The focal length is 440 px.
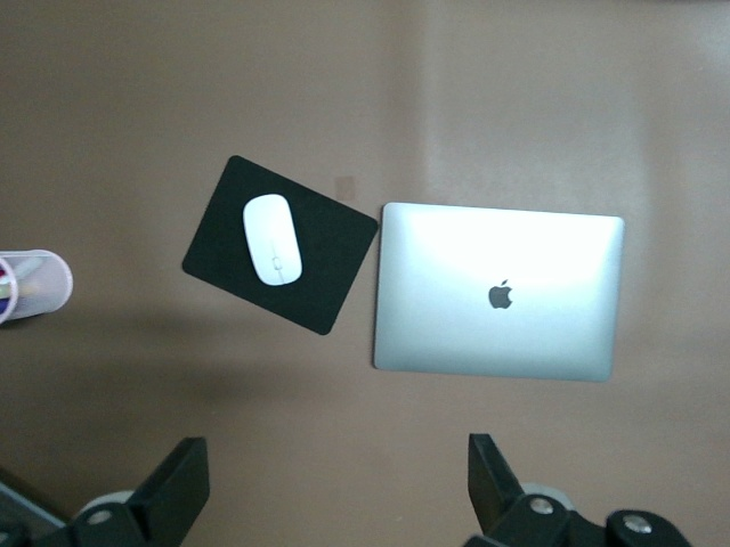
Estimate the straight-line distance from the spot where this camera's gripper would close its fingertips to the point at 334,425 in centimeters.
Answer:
43.0

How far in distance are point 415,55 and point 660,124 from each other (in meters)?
0.320

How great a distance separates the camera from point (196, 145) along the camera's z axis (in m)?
0.553

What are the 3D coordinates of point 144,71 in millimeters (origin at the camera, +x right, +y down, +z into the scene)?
(-281, -260, 548)

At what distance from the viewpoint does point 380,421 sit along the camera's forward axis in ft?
1.879

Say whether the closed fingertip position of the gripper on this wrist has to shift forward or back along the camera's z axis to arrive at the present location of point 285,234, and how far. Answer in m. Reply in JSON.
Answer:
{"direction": "forward", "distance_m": 0.374}

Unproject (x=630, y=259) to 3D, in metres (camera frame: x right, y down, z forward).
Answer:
(0.334, -0.024, 0.560)

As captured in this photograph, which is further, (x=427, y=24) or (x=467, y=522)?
(x=467, y=522)

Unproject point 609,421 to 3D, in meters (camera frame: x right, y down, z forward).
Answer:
(0.314, 0.186, 0.572)

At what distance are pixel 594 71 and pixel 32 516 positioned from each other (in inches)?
35.06

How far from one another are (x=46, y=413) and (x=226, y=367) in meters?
0.246

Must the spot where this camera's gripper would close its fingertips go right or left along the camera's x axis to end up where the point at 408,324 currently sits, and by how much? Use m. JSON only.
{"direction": "right", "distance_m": 0.061}

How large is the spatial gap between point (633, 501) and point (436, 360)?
326 mm

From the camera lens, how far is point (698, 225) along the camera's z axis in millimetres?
557

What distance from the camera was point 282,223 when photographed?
0.539 metres

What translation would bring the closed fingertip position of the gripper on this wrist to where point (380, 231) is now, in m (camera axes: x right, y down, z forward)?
(0.025, -0.121, 0.395)

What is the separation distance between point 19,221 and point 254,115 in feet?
1.083

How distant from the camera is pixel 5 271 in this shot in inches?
18.63

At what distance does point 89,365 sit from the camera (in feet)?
1.869

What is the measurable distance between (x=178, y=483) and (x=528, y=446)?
1.783 feet

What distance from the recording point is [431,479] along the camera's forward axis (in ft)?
1.892

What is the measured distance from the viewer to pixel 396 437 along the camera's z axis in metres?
0.574

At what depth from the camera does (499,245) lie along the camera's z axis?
55.3cm
